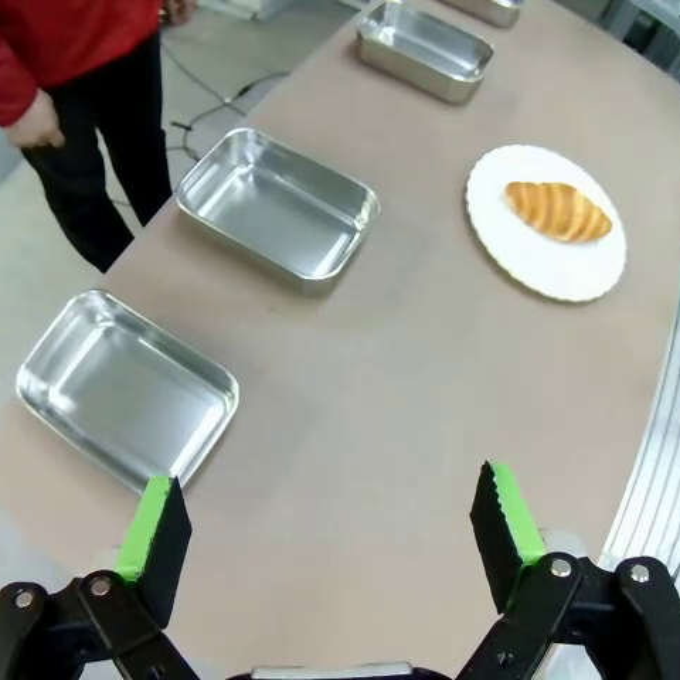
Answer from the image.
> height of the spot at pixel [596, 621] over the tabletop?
It's 14.8 in up.
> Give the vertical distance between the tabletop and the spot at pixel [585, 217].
It's 1.6 in up.
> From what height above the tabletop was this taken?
The camera is at 18.5 in.
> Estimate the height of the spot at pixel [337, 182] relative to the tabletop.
Its height is 1.7 in.
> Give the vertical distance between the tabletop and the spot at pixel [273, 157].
Its height is 1.3 in.
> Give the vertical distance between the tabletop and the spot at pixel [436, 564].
It's 0.0 in up.
